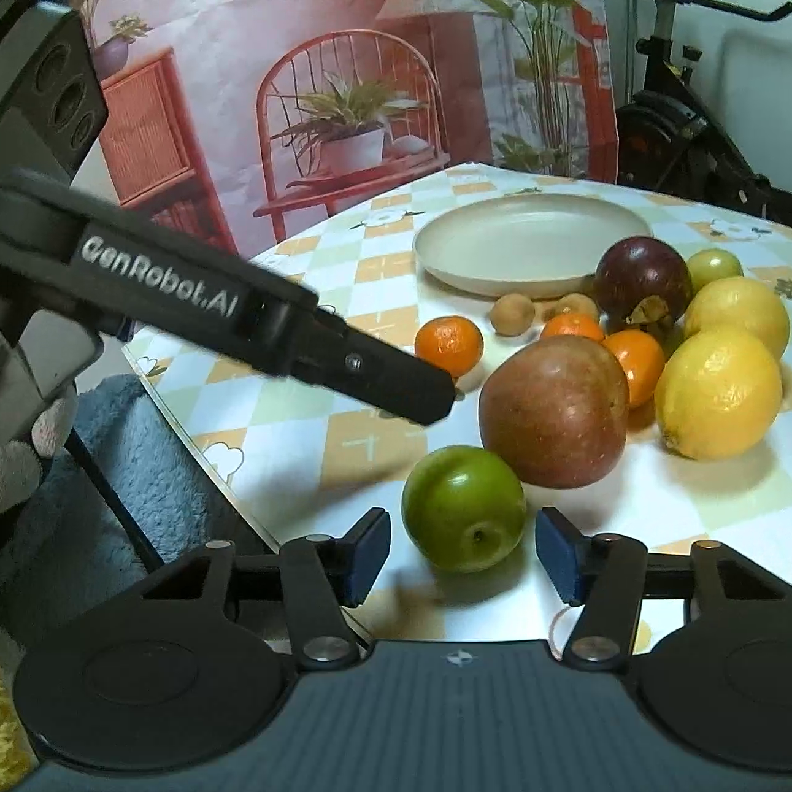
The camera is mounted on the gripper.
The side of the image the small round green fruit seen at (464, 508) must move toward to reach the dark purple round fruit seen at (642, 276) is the right.
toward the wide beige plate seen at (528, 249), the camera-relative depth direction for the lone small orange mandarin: farther
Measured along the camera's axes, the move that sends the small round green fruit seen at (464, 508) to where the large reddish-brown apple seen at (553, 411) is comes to 31 millimeters to the right, 31 millimeters up and 12 millimeters forward.
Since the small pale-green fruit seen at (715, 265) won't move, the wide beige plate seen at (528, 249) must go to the right in the image to meet it.
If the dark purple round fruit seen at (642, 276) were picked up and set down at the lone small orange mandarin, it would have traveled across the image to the left.
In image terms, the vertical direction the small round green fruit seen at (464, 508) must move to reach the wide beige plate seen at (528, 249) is up.
